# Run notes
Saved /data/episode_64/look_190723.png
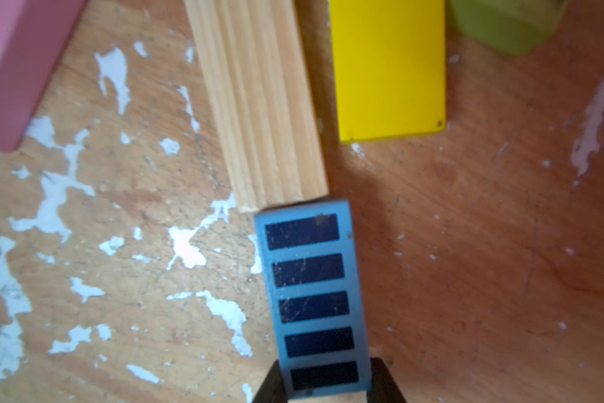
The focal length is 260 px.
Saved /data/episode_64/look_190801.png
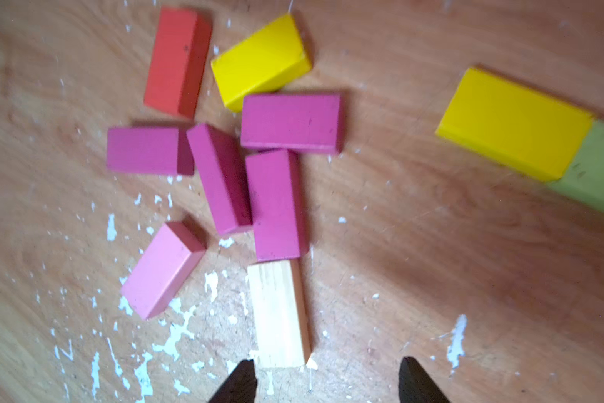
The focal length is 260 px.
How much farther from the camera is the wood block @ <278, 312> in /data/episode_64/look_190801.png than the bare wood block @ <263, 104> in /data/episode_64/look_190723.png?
8.3 cm

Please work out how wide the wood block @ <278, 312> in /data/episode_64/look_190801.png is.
3.4 cm

